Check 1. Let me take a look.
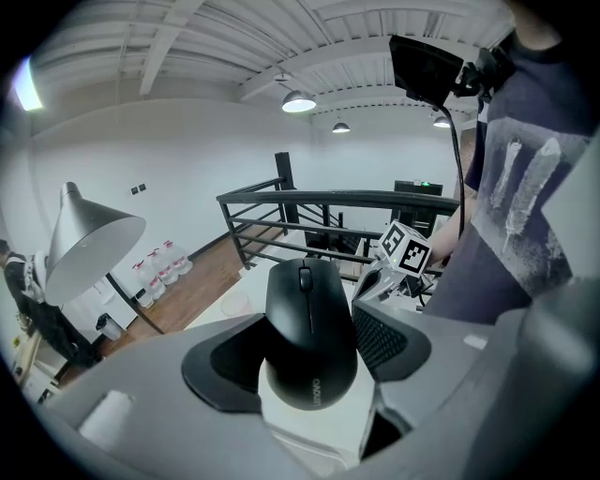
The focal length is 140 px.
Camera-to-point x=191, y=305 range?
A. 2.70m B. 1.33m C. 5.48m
B
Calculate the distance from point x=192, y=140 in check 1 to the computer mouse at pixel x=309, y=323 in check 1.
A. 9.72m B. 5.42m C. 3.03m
C
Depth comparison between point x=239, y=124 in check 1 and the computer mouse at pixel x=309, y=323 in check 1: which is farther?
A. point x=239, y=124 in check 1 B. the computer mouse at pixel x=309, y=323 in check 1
A
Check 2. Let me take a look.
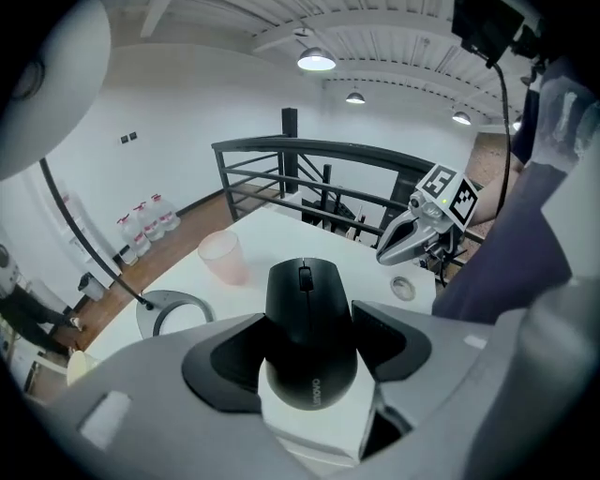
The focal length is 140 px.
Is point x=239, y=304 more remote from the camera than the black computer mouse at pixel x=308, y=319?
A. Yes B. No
A
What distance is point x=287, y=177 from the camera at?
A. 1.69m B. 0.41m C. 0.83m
C
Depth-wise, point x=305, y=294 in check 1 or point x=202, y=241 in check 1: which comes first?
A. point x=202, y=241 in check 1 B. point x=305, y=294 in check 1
B
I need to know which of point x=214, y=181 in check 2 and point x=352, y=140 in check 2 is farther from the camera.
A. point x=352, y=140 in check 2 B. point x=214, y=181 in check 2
A
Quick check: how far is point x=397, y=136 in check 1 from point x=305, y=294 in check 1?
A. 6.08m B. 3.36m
A
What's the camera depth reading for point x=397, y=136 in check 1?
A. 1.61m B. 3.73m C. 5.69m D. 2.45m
B
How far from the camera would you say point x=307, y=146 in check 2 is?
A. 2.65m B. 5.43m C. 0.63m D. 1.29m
C
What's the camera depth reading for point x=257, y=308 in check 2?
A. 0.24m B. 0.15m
A
